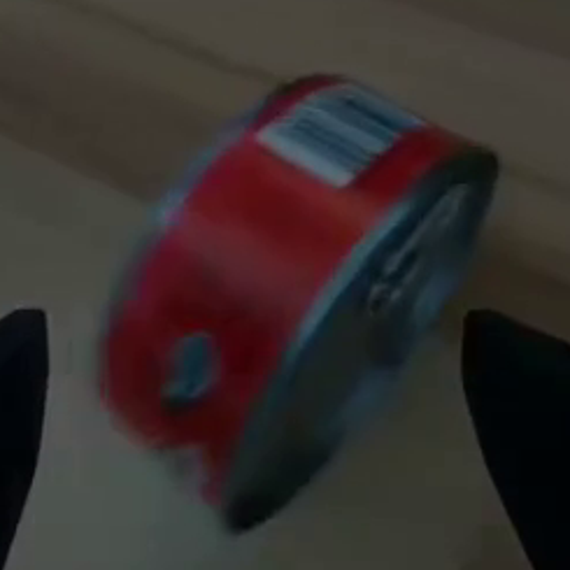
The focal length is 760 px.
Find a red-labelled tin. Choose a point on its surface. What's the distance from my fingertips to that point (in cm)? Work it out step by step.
Where the fingertips would meet: at (263, 330), depth ≈ 10.9 cm
Red-labelled tin: at (298, 296), depth ≈ 11.3 cm
Forward = object depth - fingertip depth = 11.3 - 10.9 = 0.4 cm
Right of the fingertips ≈ 0.6 cm
Down from the fingertips ≈ -0.4 cm
Total distance = sqrt(forward^2 + right^2 + down^2) = sqrt(0.4^2 + 0.6^2 + (-0.4)^2) = 0.8 cm
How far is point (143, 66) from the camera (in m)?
0.235
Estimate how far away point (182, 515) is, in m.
0.180
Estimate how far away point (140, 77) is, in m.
0.233
